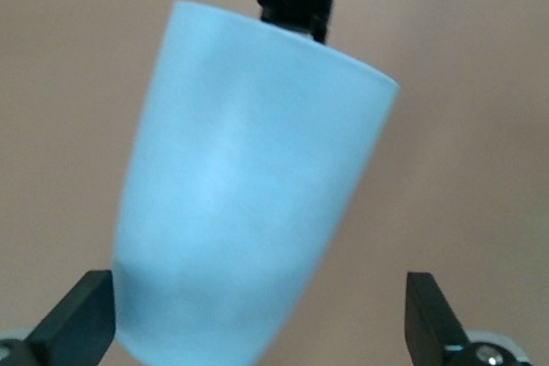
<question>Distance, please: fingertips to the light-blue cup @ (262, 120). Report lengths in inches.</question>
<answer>I estimate 2.9 inches.</answer>
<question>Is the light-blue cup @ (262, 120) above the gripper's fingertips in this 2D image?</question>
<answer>Yes.</answer>
